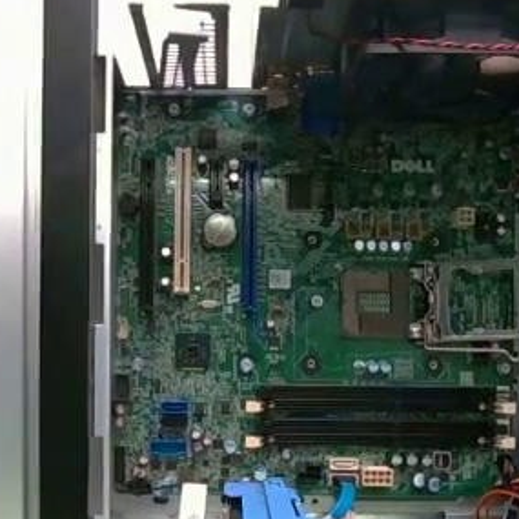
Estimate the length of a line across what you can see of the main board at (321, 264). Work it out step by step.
Actual span: about 22.4 cm
Edges: (320, 490), (323, 115)
Span in the image = sqrt((323 - 320)^2 + (490 - 115)^2) = 375 px
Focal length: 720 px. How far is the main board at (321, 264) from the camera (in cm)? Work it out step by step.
Depth = focal length * actual span / span in the image = 720 * 22.4 / 375 = 43.0 cm
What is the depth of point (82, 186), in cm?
28.0
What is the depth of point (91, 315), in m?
0.284
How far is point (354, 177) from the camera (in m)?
0.438
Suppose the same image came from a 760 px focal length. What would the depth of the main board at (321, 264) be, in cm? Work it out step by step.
Depth = focal length * actual span / span in the image = 760 * 22.4 / 375 = 45.4 cm
